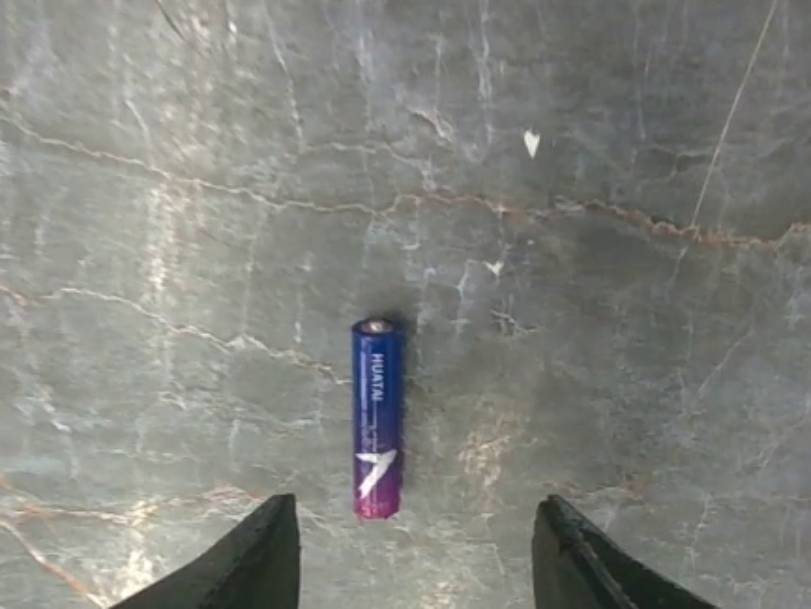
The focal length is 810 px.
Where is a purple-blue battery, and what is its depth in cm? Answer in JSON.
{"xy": [377, 336], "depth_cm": 16.0}
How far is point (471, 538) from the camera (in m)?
0.188
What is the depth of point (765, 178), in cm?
14.5
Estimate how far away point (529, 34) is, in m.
0.139
